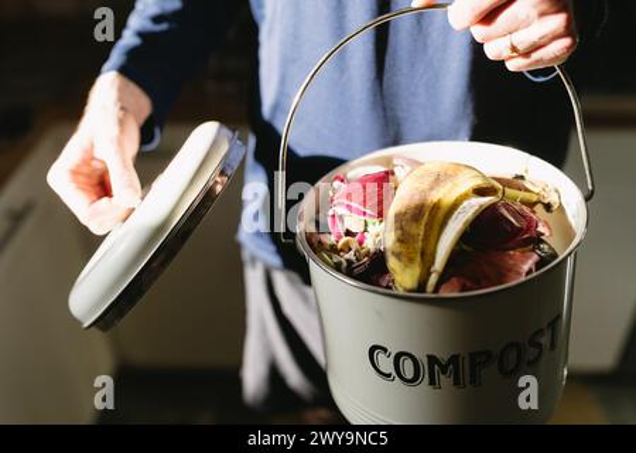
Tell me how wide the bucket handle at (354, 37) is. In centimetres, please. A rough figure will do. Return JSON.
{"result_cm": 22}
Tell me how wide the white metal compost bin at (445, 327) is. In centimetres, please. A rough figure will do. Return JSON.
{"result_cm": 17}
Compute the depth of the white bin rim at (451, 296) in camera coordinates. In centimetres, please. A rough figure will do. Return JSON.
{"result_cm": 69}
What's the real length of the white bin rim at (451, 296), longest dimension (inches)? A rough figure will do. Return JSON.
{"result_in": 8}
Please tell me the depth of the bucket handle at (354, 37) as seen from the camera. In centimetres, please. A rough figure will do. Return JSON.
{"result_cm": 84}
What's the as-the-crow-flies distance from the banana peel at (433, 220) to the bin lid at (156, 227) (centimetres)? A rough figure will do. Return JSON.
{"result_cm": 20}
